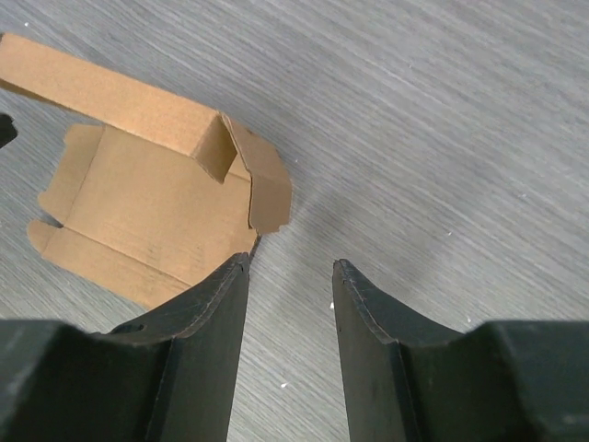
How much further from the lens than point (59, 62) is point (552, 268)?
41 mm.
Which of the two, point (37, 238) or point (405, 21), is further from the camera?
Point (37, 238).
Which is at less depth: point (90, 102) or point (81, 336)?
Point (81, 336).
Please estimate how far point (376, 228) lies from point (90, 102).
169 mm.
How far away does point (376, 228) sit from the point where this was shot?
228 mm.
